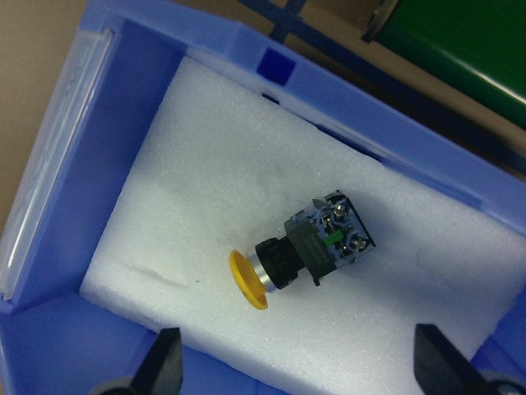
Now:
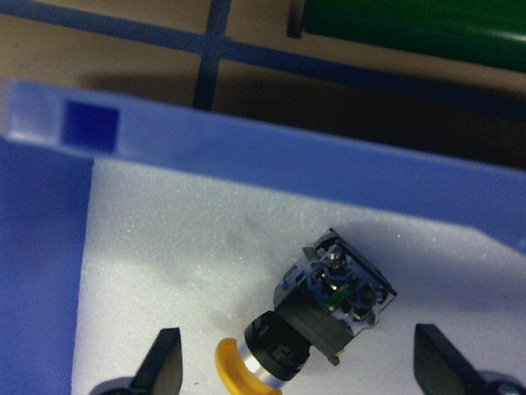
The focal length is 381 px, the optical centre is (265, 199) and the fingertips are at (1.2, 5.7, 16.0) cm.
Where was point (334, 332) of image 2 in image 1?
[324, 261]
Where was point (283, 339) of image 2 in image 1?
[286, 257]
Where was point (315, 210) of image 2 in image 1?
[329, 173]
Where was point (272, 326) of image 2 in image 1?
[280, 246]
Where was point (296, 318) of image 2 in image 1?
[300, 244]
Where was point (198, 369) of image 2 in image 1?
[202, 271]
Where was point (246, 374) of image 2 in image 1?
[251, 274]
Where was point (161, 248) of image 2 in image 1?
[203, 168]
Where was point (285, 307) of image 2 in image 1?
[295, 234]
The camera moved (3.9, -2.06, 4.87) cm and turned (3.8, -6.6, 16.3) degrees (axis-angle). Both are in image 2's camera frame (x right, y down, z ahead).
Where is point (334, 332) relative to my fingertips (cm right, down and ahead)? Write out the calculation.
Match in image 1: (324, 261)
Lens distortion: small
With the camera's turn undone = (324, 261) rotated by (-3.8, 6.6, -16.3) degrees = (390, 263)
Shift in y = 263 - 332 = -69 px
Pixels from centre = 263 - 199 = 64 px
Depth = (focal length × move down - pixels from centre × move ahead) / shift = (381 × (-2.06) - 64 × 4.87) / (-69) = (-784.86 - 311.68) / (-69) = -1096.54 / (-69) = 15.9 cm
Right of the camera = (x - centre x) × depth / focal length = (334 - 265) × 15.9 / 381 = 2.9 cm
Down from the camera = (y - centre y) × depth / focal length = (332 - 199) × 15.9 / 381 = 5.6 cm
Offset = (right, down, depth) - fingertips = (2.9, 5.6, 15.9) - (1.2, 5.7, 16.0) = (1.7, -0.1, -0.1) cm
Is that point where the fingertips would close? yes
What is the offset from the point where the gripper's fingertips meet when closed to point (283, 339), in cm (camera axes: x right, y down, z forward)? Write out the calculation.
Match in image 1: (286, 257)
Lens distortion: small
With the camera's turn undone = (286, 257) rotated by (-3.8, 6.6, -16.3) degrees = (350, 269)
Shift in y = 269 - 339 = -70 px
Pixels from centre = 269 - 199 = 70 px
Depth = (focal length × move down - pixels from centre × move ahead) / shift = (381 × (-2.06) - 70 × 4.87) / (-70) = (-784.86 - 340.9) / (-70) = -1125.76 / (-70) = 16.1 cm
Right of the camera = (x - centre x) × depth / focal length = (283 - 265) × 16.1 / 381 = 0.8 cm
Down from the camera = (y - centre y) × depth / focal length = (339 - 199) × 16.1 / 381 = 5.9 cm
Offset = (right, down, depth) - fingertips = (0.8, 5.9, 16.1) - (1.2, 5.7, 16.0) = (-0.4, 0.2, 0.1) cm
Is that point where the fingertips would close? yes
